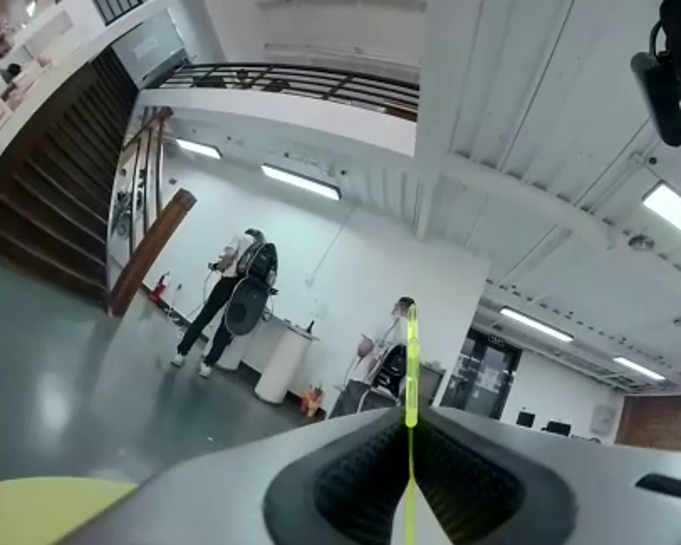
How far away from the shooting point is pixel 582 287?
209.6 cm

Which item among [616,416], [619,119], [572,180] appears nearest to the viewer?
[619,119]

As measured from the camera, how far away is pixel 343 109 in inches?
90.09

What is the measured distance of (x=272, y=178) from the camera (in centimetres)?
383.6

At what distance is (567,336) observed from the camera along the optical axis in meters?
2.451

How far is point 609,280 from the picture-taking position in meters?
1.741

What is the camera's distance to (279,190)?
146.32 inches

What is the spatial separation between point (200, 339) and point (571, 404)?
6123 mm

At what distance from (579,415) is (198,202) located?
7.645m

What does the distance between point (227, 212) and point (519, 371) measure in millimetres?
5475

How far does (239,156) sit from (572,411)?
736.7cm

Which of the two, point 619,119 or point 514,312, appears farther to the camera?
point 514,312

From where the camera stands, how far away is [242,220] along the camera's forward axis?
3.640 m

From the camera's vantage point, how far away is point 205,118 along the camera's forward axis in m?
3.045

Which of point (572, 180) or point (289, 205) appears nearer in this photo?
point (572, 180)

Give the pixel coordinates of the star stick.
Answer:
[411,352]

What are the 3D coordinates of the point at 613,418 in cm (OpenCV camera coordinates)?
(509.1, 290.3, 262.7)

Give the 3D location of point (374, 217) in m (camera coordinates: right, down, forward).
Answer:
(0.427, -0.721, 3.231)
